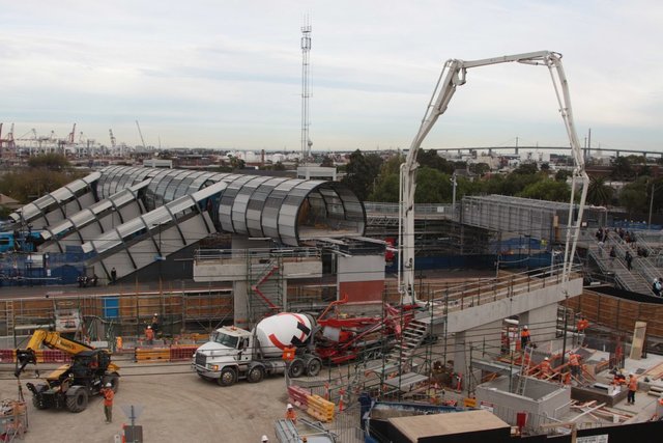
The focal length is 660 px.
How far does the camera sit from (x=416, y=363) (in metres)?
24.1

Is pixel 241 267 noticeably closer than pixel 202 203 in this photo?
Yes

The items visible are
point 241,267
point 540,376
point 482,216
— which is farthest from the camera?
point 482,216

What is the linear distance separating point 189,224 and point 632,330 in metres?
23.4

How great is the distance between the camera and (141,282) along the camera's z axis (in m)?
37.3

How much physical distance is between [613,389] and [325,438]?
10.3 m

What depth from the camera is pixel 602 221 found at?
149 feet

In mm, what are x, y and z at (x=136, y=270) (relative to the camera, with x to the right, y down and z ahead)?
(-10905, 2719, 37125)

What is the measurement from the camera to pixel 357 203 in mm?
34000

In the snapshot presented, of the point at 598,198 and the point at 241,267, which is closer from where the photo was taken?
the point at 241,267

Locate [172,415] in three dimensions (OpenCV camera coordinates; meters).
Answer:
(-4.77, 5.81, 19.94)

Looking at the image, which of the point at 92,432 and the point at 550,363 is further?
the point at 550,363

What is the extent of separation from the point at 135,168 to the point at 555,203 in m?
36.2

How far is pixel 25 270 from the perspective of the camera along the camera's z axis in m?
37.6

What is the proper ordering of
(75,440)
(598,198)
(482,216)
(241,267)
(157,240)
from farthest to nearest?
1. (598,198)
2. (482,216)
3. (157,240)
4. (241,267)
5. (75,440)

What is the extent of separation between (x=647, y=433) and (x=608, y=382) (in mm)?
5996

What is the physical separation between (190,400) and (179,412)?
0.99m

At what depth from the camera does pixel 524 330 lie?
24984 mm

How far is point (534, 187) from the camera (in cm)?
7812

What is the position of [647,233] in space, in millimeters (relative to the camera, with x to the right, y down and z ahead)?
(21572, 847, 45312)

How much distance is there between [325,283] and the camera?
3431 cm

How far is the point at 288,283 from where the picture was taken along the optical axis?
32.2 meters

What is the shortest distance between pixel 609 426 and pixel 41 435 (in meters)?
15.1
